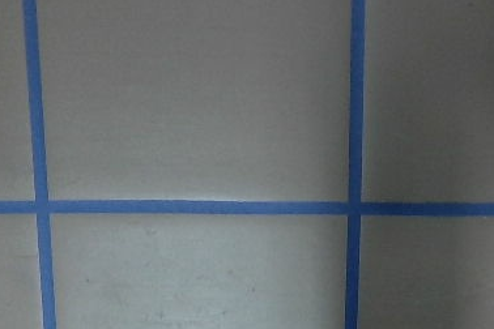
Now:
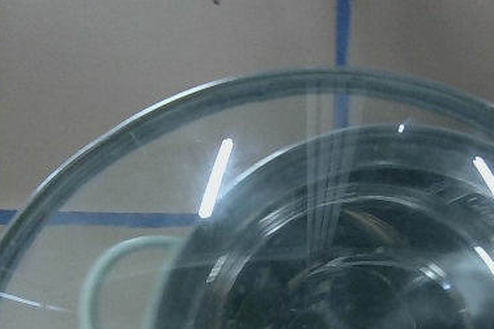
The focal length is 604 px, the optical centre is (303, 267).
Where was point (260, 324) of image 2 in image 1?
out of view
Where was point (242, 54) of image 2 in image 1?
out of view
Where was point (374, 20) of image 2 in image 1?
out of view
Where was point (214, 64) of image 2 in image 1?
out of view
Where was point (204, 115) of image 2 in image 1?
out of view
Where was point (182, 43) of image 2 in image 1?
out of view
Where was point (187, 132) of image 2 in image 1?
out of view
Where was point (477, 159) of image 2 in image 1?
out of view
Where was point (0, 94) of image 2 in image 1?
out of view
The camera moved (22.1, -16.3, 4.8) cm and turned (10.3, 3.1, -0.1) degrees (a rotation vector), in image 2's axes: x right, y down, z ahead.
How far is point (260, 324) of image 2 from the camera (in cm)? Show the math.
Match in image 1: out of view, so can't triangulate
Depth ≈ 21.2 cm
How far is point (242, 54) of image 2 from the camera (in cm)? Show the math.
Match in image 1: out of view, so can't triangulate
Depth ≈ 42.5 cm
